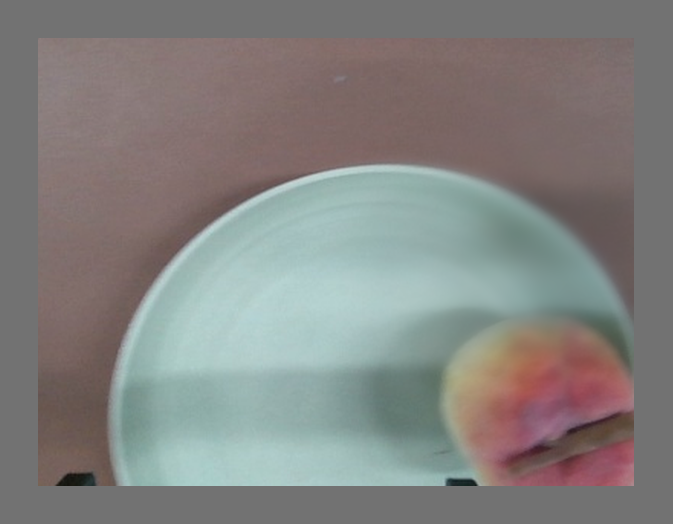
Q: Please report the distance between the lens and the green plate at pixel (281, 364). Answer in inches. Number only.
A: 10.5
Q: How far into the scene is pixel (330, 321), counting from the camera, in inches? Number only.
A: 10.4
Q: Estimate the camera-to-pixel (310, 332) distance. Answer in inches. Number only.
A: 10.4
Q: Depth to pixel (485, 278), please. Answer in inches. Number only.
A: 10.4
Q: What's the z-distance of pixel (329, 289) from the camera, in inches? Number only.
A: 10.3
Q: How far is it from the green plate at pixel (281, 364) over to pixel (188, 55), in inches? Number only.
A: 5.5
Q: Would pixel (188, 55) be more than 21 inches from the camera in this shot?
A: Nope
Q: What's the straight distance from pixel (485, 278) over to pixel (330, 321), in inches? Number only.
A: 2.8
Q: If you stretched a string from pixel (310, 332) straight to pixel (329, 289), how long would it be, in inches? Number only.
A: 0.8
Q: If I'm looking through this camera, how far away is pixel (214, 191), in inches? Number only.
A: 10.1
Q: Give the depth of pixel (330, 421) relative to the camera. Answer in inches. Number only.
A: 10.7
